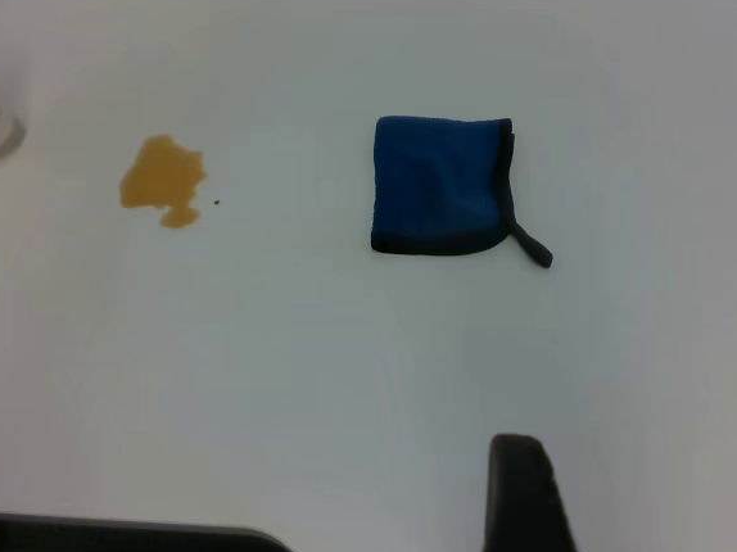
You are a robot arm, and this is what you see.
Q: In terms of distance from the camera, by what margin does pixel (x=209, y=1) exceed pixel (x=337, y=298)? Reply in plain English.
A: Something like 17.5 cm.
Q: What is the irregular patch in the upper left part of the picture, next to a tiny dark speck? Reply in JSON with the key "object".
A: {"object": "stain"}
Q: Let me know the depth of pixel (x=559, y=180). Reply in plain English.
A: The camera is 58.5 cm from pixel (x=559, y=180).
Q: What is the true 3D distance from pixel (x=337, y=298) to the rag at (x=438, y=186)? Reply in plain English.
A: 11.7 cm
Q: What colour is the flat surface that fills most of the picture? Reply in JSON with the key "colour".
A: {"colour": "white"}
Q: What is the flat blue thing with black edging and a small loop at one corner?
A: A cloth
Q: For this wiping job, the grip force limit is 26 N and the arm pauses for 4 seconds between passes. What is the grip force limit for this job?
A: The grip force limit is 26 N.
Q: Pixel (x=5, y=87): how much farther than the rag at (x=438, y=186)? Reply in plain English.
A: Pixel (x=5, y=87) sits 8.9 cm further back.
